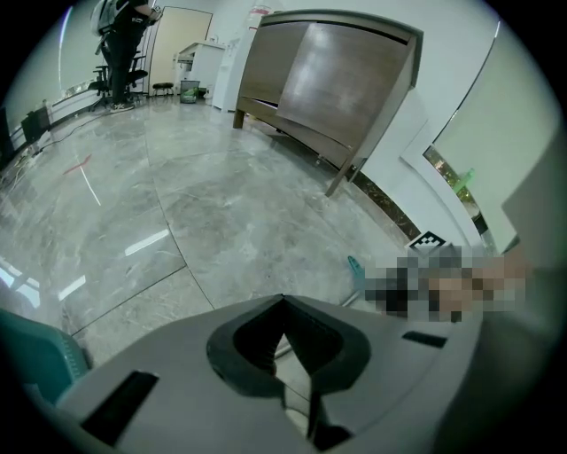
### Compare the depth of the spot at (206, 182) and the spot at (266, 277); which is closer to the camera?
The spot at (266, 277)

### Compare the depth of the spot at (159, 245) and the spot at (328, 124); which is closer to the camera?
The spot at (159, 245)

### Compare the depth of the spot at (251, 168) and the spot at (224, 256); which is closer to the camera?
The spot at (224, 256)

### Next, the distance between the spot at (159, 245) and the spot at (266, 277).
23.5 cm

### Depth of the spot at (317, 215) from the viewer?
46.4 cm

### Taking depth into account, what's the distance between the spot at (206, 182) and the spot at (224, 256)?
25.4 cm

